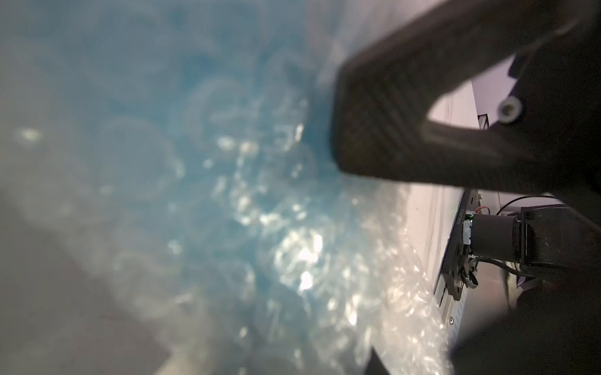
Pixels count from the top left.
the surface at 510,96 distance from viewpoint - 68 mm
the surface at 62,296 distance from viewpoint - 72 mm
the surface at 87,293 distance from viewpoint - 76 mm
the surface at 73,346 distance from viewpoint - 74 mm
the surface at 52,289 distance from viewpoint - 71 mm
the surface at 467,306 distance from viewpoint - 391 mm
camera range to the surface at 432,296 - 278 mm
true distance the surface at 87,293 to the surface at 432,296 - 321 mm
